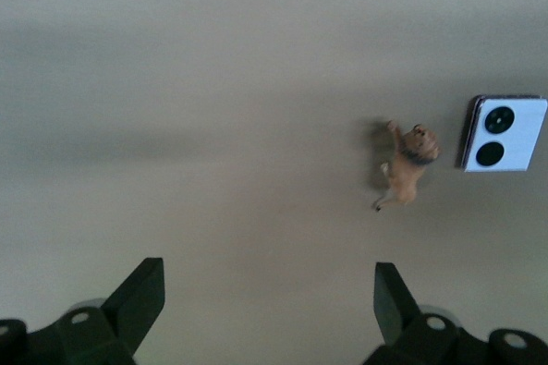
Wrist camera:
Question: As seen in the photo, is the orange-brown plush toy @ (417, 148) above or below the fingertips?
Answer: above

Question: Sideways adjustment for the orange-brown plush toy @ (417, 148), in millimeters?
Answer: right 122

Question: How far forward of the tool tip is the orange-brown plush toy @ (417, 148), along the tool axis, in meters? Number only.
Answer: 0.162

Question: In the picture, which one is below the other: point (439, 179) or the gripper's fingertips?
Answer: the gripper's fingertips

